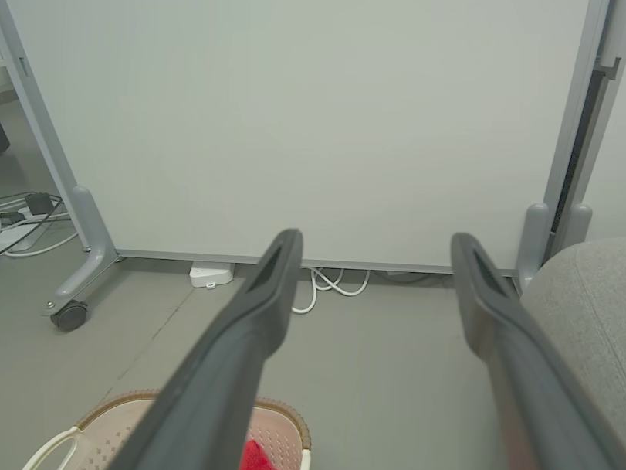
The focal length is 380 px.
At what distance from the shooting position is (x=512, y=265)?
734 mm

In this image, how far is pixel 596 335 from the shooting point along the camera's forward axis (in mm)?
293

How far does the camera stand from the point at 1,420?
705mm

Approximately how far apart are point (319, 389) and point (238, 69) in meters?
0.561

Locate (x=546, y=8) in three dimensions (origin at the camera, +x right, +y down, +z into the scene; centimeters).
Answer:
(33.5, -33.0, 48.3)

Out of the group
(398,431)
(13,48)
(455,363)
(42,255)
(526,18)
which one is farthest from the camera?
(42,255)

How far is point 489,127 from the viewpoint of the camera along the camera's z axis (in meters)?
0.597

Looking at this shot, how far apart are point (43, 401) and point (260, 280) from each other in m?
0.826

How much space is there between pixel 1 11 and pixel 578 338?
995 mm

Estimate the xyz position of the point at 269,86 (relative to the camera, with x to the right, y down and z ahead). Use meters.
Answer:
(-0.073, -0.253, 0.658)

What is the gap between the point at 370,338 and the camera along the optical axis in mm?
742

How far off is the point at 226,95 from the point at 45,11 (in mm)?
328

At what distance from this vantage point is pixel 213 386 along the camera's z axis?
0.069 metres

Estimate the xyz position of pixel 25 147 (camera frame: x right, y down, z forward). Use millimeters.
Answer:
(-1381, -426, 2025)

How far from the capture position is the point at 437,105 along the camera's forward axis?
1.968 ft

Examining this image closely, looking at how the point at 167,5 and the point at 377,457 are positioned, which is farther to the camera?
the point at 167,5

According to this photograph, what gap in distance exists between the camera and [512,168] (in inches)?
24.55

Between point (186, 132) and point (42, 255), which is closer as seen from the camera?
point (186, 132)

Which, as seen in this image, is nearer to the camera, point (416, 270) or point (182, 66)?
point (182, 66)

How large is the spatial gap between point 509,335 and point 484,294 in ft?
0.035

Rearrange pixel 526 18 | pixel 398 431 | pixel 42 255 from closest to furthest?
pixel 526 18
pixel 398 431
pixel 42 255

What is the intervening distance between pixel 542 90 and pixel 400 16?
0.254 meters

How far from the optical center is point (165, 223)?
34.88 inches
